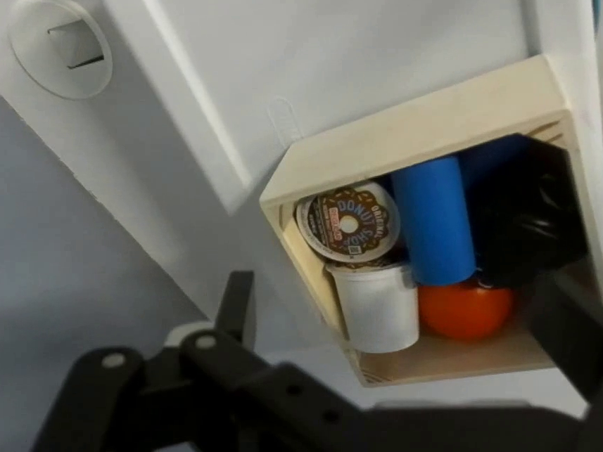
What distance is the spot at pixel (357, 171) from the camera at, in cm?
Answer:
21.3 cm
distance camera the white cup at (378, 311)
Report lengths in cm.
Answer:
25.2 cm
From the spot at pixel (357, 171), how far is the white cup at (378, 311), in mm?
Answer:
77 mm
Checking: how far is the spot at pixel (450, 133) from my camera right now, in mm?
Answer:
203 mm
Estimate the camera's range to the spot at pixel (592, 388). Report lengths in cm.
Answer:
12.9 cm
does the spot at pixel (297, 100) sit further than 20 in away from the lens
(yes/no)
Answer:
No
